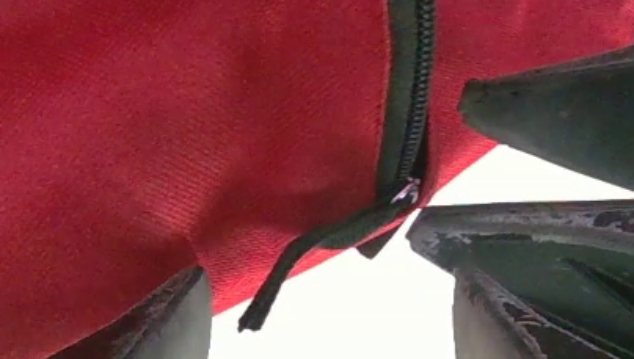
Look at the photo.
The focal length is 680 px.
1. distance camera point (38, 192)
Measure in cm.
14.3
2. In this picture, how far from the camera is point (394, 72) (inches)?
5.6
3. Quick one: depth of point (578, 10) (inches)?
9.3
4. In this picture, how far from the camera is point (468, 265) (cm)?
14.5
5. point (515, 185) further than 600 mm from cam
No.
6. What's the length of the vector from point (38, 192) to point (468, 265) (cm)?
9.3
